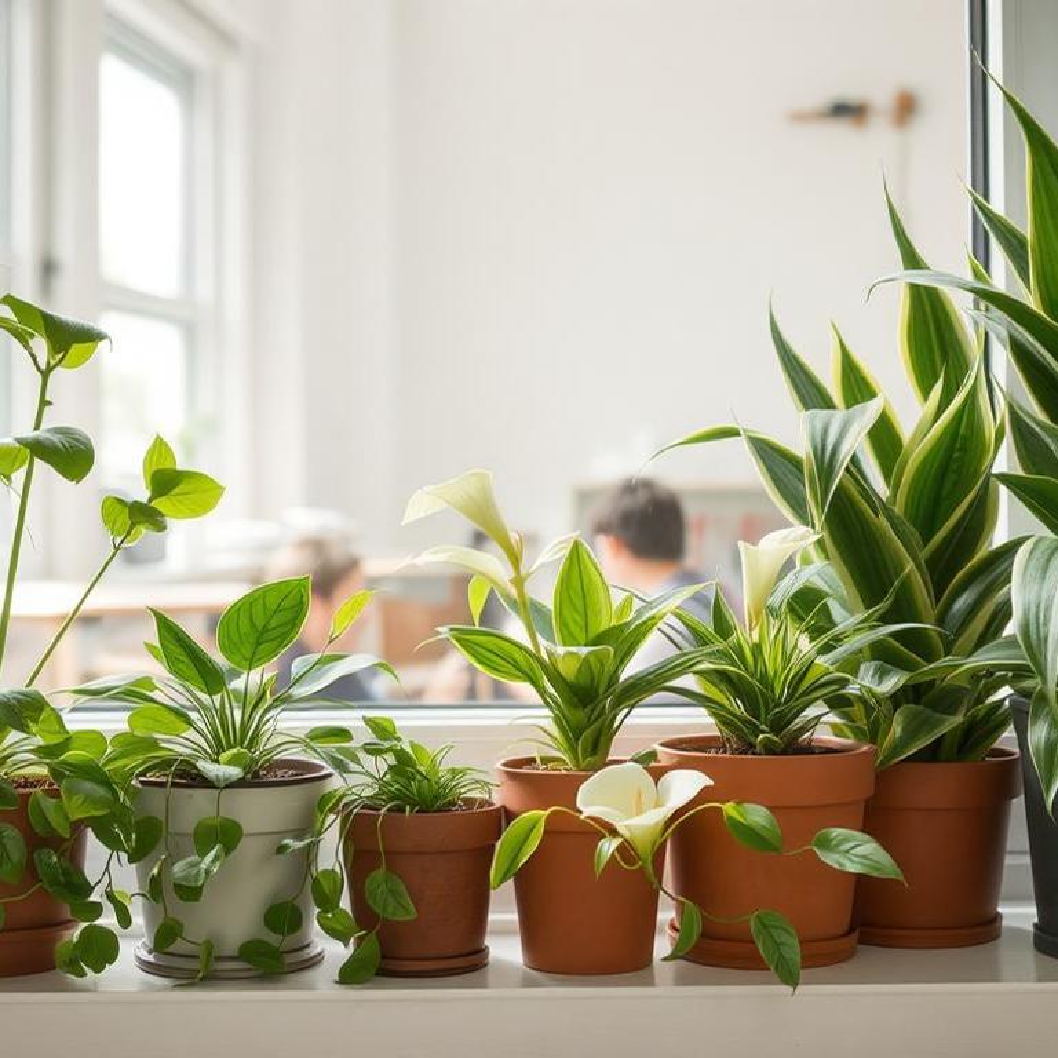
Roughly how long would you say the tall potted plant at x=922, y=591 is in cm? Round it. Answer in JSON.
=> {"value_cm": 54}
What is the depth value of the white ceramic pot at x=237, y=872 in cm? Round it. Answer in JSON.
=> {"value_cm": 143}
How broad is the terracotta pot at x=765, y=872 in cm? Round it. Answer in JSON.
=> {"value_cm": 15}
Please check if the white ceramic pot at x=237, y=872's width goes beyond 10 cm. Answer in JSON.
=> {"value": true}
